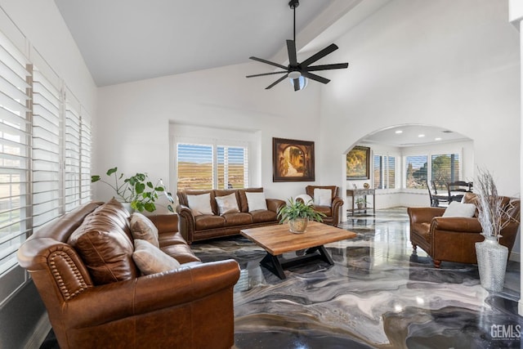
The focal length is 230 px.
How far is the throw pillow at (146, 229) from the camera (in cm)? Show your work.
Edges: (133, 212), (158, 247)
True span ≈ 39.1 cm
Span in pixels = √((158 − 133)² + (247 − 212)²) = 43 px
Distance = focal length × true span / span in pixels = 230 × 39.1 / 43 = 209.1 cm
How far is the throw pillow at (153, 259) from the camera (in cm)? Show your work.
Edges: (134, 240), (177, 268)
True span ≈ 32.3 cm
Span in pixels = √((177 − 134)² + (268 − 240)²) = 51 px
Distance = focal length × true span / span in pixels = 230 × 32.3 / 51 = 145.7 cm
